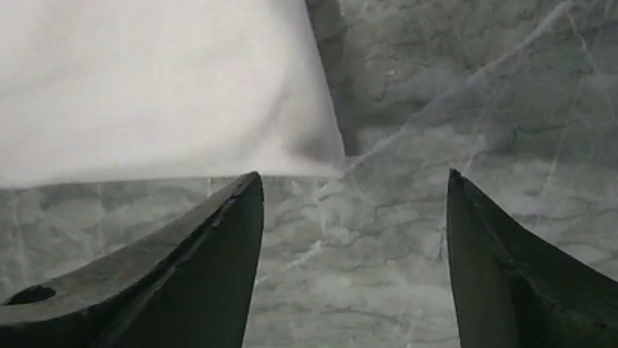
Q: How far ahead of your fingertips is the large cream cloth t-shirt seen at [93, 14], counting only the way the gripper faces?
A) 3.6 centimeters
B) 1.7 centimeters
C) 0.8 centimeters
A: A) 3.6 centimeters
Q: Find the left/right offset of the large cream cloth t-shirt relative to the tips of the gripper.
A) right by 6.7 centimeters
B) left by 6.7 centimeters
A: B) left by 6.7 centimeters
